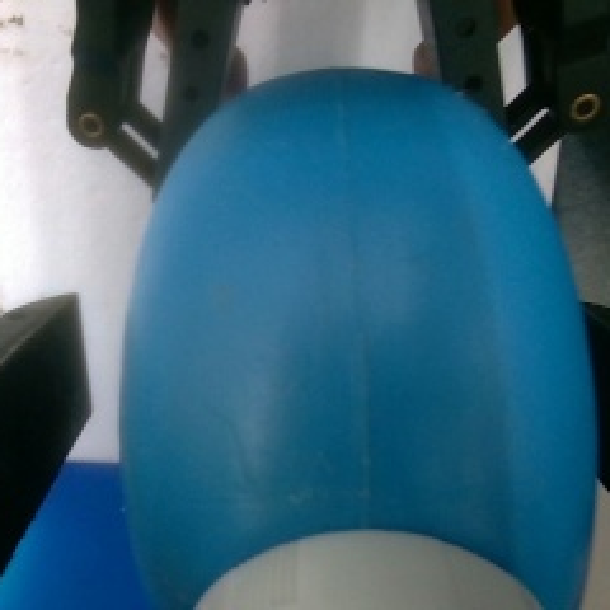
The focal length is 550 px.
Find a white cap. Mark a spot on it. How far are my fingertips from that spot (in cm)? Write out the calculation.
Where the fingertips would meet: pixel (306, 342), depth: about 11.4 cm
White cap: pixel (357, 585), depth: about 5.2 cm
Forward = object depth - fingertip depth = 5.2 - 11.4 = -6.2 cm
Right of the fingertips: about 0.0 cm
Down from the fingertips: about 1.9 cm
Straight-line distance = sqrt(forward^2 + right^2 + down^2) = sqrt((-6.2)^2 + 0.0^2 + 1.9^2) = 6.5 cm
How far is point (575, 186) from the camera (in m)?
0.341
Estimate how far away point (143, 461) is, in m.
0.067
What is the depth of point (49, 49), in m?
0.227
